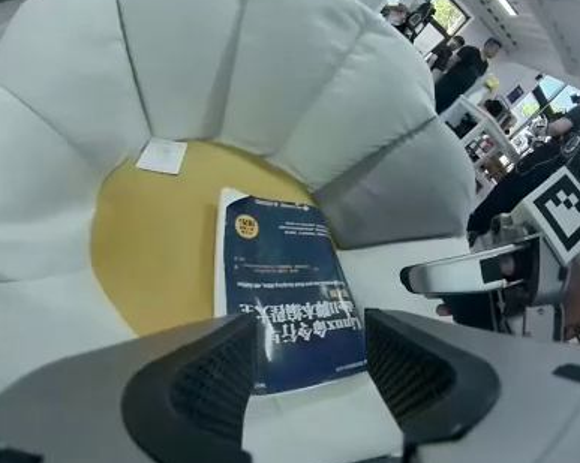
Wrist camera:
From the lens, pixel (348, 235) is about 16.5 inches away.
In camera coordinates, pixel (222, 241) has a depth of 10.6 inches.
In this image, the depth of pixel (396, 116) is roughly 13.9 inches.
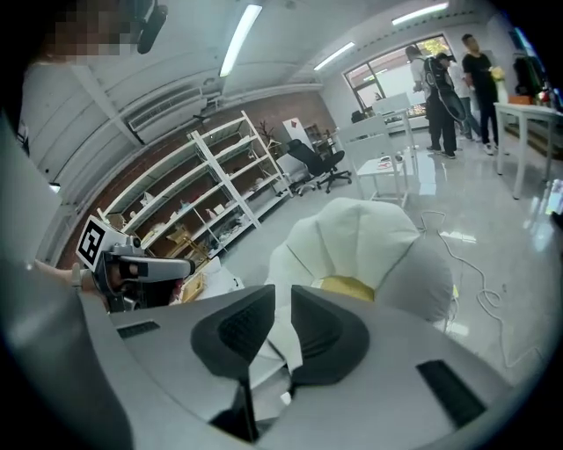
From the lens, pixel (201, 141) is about 69.3 inches away.
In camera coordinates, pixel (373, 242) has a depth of 16.9 inches.
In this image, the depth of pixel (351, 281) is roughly 22.6 inches.
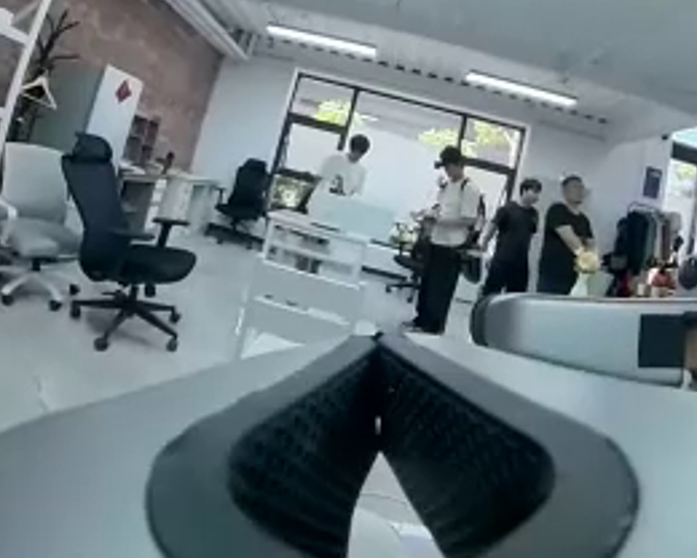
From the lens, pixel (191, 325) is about 100.7 inches away.
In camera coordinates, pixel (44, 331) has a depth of 73.2 inches.
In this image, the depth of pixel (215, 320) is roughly 107.9 inches.
